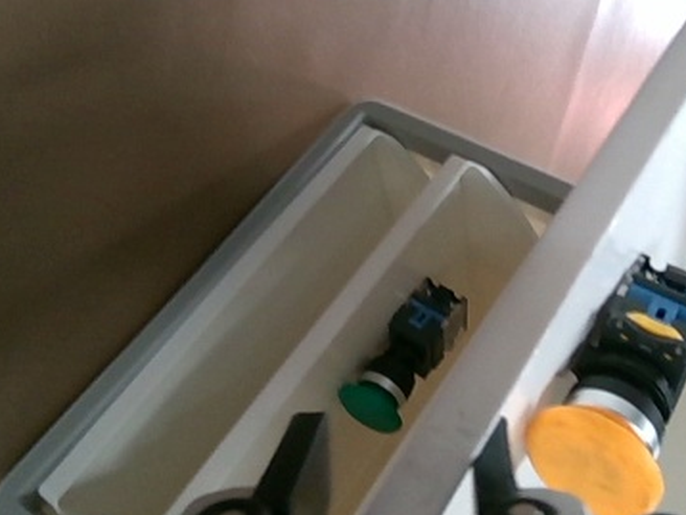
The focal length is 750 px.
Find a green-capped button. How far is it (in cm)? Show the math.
Position in the image: (397, 360)
Endpoints: (361, 421), (447, 290)
Size in the image = √((447 - 361)² + (421 - 290)²) = 157 px
Actual size ≈ 8.6 cm
Distance = focal length × actual size / size in the image = 750 × 8.6 / 157 = 41.1 cm
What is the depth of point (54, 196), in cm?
29.6
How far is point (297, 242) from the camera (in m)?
0.411
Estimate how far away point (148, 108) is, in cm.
31.8
